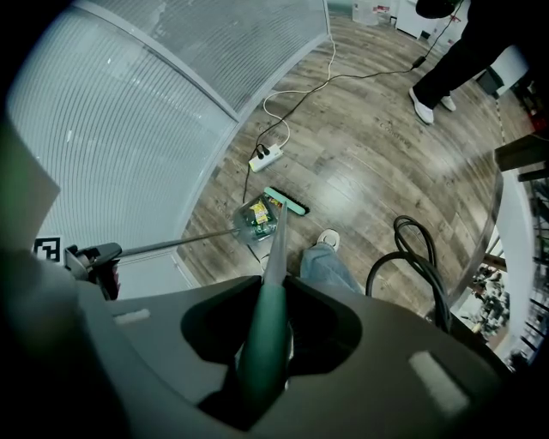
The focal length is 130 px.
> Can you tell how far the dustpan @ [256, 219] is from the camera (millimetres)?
788mm
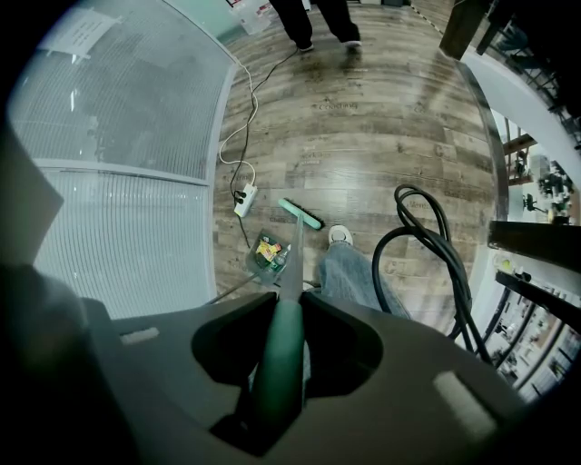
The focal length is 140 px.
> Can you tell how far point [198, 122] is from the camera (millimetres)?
739mm
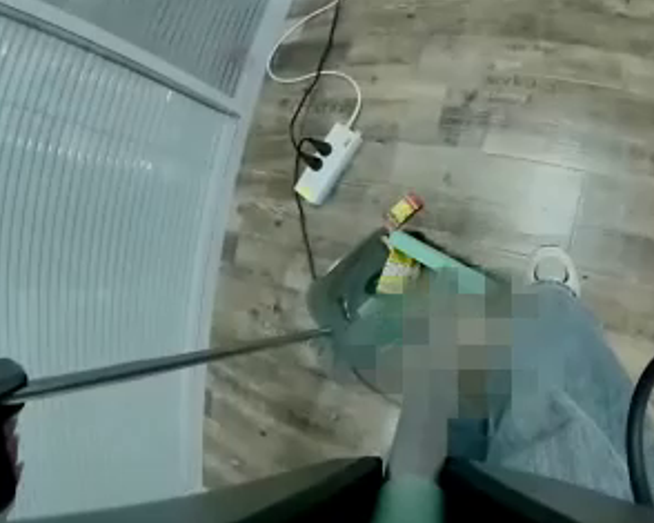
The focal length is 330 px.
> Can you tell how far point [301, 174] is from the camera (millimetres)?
946mm
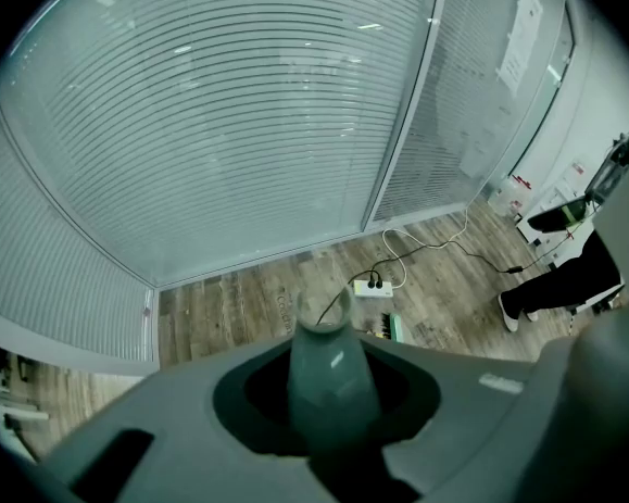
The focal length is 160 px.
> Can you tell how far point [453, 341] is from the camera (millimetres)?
657mm
